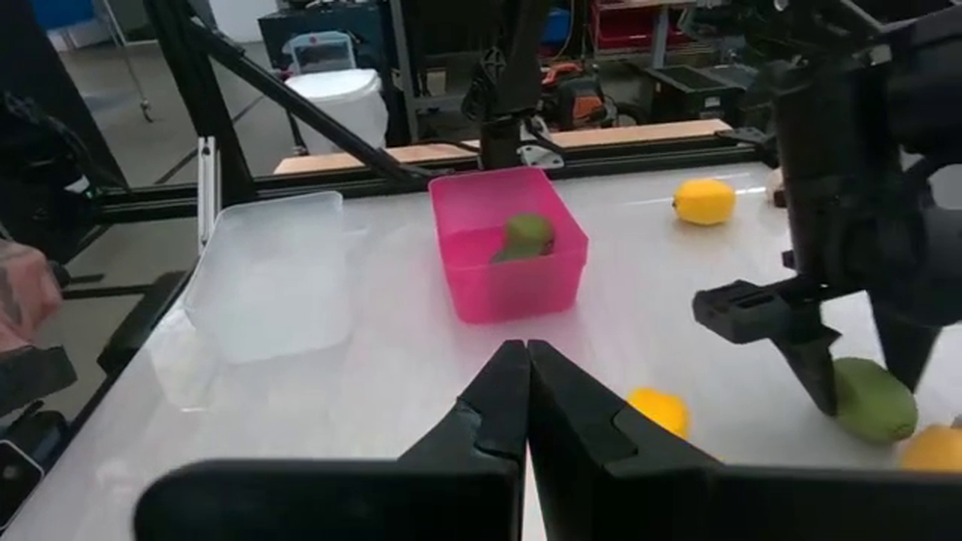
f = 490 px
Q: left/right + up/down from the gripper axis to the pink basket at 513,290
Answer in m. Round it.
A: Right 0.01 meters and down 0.10 meters.
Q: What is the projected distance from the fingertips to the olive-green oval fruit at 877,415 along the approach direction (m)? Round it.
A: 0.15 meters.
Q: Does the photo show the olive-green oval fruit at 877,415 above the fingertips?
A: No.
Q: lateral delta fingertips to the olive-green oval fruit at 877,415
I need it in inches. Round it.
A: Right 9 inches.
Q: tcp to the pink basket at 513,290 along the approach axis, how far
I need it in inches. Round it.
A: 11 inches.
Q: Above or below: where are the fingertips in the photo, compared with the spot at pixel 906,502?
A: Above.
